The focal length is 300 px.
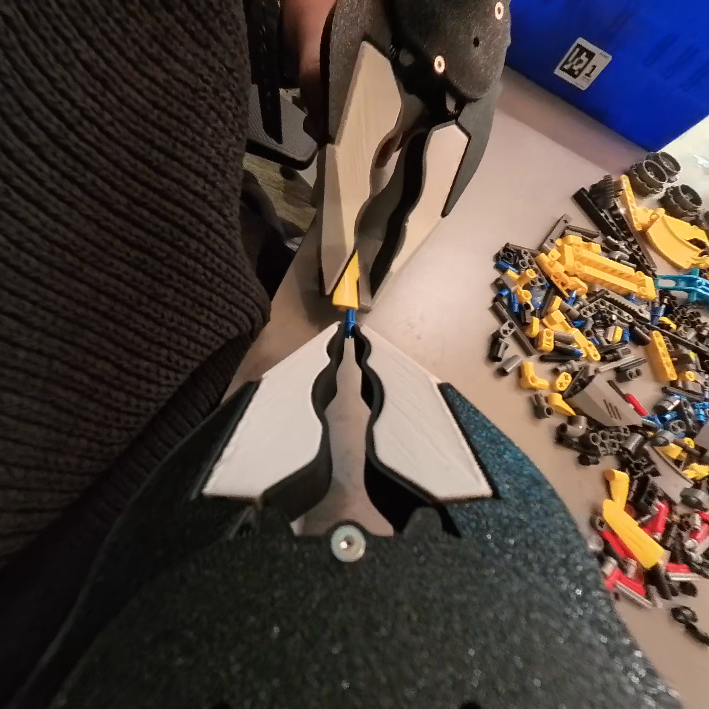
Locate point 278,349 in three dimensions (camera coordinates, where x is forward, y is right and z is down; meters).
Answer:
(0.163, -0.042, -0.003)

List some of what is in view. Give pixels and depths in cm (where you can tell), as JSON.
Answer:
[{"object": "thin blue pin", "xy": [349, 325]}, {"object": "blue bin", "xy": [621, 69], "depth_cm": 29.8}, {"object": "dark knitted sleeve", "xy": [115, 230], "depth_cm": 7.6}]

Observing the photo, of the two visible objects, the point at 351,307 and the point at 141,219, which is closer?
the point at 141,219

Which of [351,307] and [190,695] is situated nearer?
[190,695]

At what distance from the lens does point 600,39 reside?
11.27 inches

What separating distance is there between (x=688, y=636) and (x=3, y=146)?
0.342m

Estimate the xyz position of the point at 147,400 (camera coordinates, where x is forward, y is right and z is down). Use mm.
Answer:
(91, -64, 14)

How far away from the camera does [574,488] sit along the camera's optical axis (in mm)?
179

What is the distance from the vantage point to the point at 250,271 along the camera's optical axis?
11.6 cm

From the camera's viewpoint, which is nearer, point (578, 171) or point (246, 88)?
point (246, 88)

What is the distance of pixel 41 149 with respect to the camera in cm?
6.5

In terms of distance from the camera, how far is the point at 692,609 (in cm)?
17.1

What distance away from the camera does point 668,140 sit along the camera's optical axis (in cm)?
33.3

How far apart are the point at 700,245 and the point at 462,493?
410mm

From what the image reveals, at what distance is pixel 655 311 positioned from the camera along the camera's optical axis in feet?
0.796

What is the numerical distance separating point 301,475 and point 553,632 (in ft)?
0.161

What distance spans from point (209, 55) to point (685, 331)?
1.172 ft

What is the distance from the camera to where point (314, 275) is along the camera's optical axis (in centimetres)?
18.4
